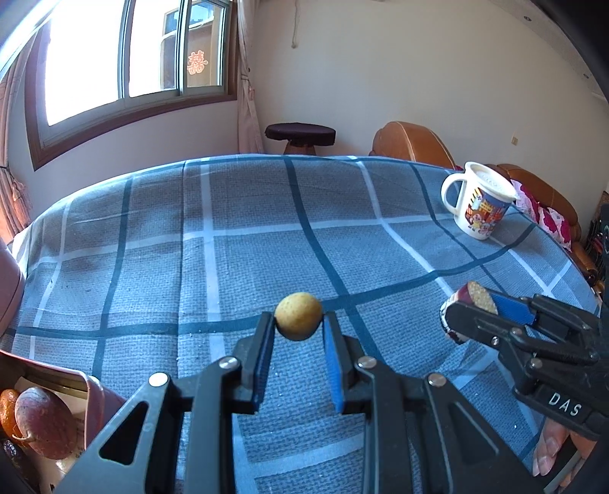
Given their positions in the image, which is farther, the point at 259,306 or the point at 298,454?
the point at 259,306

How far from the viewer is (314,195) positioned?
27.4cm

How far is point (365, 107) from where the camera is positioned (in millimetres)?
1829

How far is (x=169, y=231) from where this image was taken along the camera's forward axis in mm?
217

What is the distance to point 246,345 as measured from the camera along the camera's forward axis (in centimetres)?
9.3

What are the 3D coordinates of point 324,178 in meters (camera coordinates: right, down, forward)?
(0.034, -0.103, 0.281)

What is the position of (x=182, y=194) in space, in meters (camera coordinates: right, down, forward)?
(-0.133, -0.076, 0.237)

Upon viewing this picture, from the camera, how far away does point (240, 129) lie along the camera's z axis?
76.64 inches

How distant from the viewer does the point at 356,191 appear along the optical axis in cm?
28.7

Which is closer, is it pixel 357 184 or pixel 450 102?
pixel 357 184

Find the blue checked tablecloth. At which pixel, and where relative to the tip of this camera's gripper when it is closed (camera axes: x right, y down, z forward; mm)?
(236, 243), offset (-59, -51, 91)

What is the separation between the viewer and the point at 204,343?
5.77 inches

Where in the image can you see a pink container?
(95, 391)

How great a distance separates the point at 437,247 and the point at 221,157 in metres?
0.295

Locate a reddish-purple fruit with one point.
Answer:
[46,422]

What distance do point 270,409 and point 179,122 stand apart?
5.524 feet

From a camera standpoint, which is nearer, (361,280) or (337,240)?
(361,280)

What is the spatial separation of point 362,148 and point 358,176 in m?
2.155

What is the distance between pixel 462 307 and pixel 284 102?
2.450m

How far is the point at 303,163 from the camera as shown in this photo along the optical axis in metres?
0.280

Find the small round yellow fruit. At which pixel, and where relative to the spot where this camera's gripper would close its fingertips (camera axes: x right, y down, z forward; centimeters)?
[298,316], offset (0.0, -0.7, -1.8)
